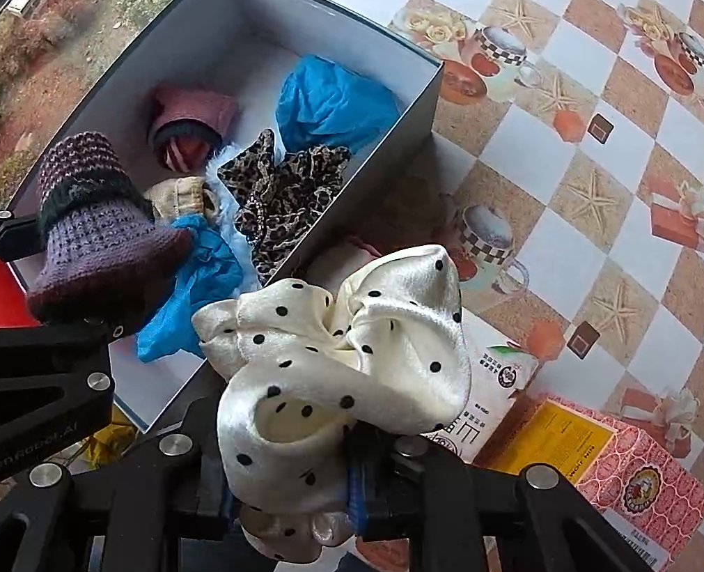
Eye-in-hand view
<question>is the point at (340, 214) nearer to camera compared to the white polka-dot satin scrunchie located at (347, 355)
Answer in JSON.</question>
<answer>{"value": false}</answer>
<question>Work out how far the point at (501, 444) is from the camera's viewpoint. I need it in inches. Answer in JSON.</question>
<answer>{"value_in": 11.3}</answer>
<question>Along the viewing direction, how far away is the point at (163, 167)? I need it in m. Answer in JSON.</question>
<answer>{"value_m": 0.336}</answer>
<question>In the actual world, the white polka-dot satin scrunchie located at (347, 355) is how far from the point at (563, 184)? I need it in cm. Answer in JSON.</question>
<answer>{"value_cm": 29.2}</answer>
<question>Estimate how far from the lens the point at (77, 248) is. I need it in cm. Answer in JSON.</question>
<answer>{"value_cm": 12.0}</answer>
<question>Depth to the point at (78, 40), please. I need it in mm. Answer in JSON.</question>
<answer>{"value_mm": 1518}</answer>
